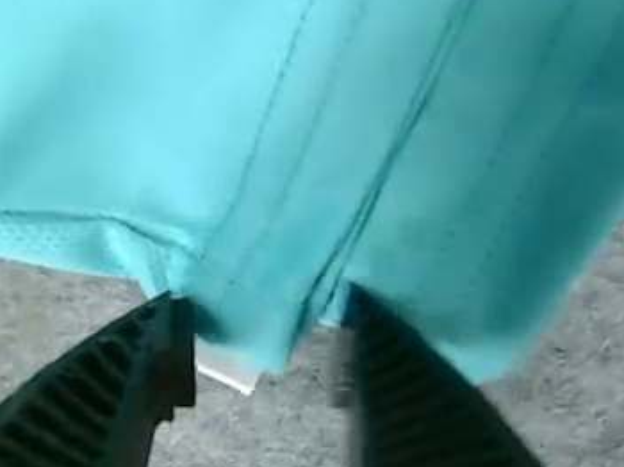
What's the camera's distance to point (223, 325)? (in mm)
146 millimeters.
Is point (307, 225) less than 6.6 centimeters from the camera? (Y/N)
N
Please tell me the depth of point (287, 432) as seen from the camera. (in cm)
Somewhere near 19.3 centimeters.
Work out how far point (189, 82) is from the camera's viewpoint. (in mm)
Maybe 127 millimeters.
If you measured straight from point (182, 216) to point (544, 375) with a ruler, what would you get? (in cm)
About 9.0 centimeters.
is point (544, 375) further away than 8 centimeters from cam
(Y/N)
Y
